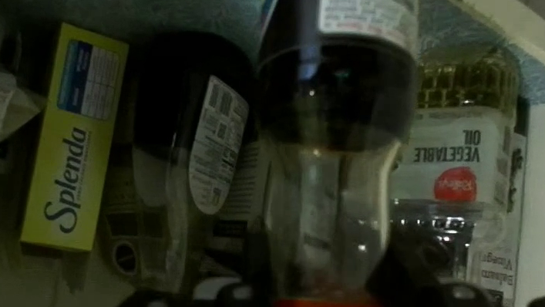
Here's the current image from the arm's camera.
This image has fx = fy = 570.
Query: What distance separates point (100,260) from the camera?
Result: Around 46.2 cm.
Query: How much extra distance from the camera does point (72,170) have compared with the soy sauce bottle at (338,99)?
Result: Around 21.0 cm.
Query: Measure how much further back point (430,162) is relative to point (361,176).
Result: Around 17.1 cm.
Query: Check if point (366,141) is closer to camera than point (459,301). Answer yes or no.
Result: No.
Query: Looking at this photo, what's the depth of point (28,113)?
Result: Around 32.6 cm.
